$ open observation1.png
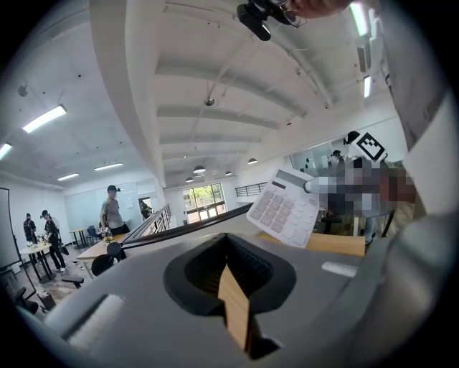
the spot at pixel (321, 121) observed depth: 3.50 m.
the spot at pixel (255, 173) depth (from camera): 6.13 m.
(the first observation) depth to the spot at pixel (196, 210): 5.80 m.
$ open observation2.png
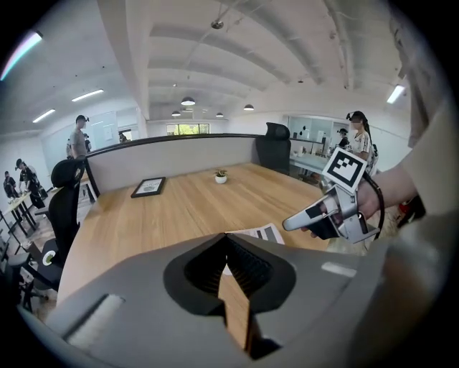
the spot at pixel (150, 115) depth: 4.33 m.
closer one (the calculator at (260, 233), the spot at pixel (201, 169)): The calculator at (260, 233).
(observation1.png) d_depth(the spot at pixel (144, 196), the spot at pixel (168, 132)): 0.63 m.
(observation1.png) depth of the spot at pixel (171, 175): 5.91 m.
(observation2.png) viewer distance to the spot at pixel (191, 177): 0.68 m.
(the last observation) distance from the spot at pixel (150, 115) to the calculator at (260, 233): 6.76 m.
